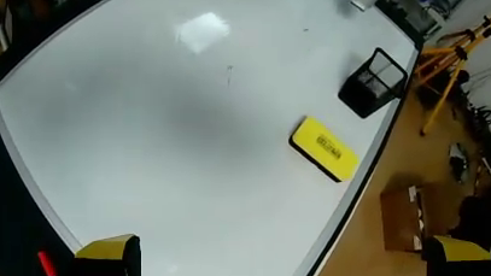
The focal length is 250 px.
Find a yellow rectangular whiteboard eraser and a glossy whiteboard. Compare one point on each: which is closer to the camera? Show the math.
Yellow rectangular whiteboard eraser: pixel (314, 140), depth ≈ 37.8 cm
Glossy whiteboard: pixel (147, 122), depth ≈ 32.0 cm
Comparison: 32.0 < 37.8
Closer to the camera: glossy whiteboard
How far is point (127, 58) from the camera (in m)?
0.339
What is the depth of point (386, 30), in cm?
63.5
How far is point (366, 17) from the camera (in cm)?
61.9
